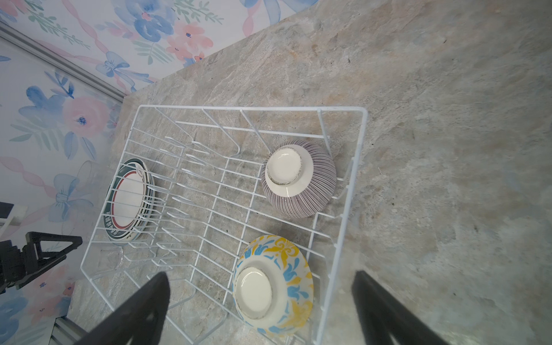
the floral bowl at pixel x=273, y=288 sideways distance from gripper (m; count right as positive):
0.016
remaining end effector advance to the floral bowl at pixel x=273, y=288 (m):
0.084
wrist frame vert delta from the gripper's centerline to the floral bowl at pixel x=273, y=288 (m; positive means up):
-0.128
